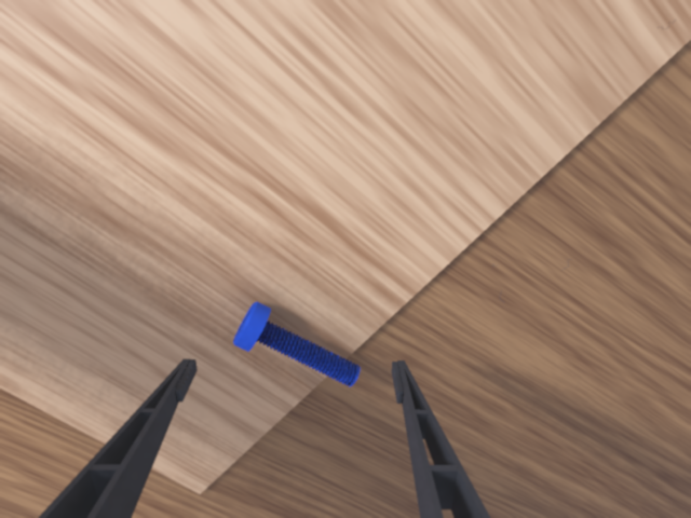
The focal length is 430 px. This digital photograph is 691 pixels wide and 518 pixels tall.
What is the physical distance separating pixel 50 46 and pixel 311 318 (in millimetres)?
130

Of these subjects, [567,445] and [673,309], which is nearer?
[673,309]

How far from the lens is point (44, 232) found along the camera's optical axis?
0.17 m

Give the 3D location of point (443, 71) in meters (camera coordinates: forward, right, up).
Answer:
(0.141, 0.032, 0.061)

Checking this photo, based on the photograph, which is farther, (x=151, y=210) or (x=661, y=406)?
(x=661, y=406)

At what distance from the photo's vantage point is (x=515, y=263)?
17.4cm

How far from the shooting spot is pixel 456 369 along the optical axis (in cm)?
19.6

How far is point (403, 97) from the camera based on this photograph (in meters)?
0.14

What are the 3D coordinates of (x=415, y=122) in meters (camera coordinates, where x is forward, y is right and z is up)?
(0.148, 0.024, 0.047)

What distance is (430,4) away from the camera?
13.4 cm

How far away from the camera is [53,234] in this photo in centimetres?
16.7

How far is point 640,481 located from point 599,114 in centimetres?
19.5

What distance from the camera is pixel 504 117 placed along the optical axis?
147 mm

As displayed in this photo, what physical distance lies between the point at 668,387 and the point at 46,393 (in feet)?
0.94

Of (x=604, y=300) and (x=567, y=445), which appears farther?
(x=567, y=445)

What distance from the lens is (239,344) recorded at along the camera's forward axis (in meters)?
0.17

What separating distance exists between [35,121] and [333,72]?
4.08 inches

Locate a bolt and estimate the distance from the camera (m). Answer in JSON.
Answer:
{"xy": [292, 345], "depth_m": 0.172}
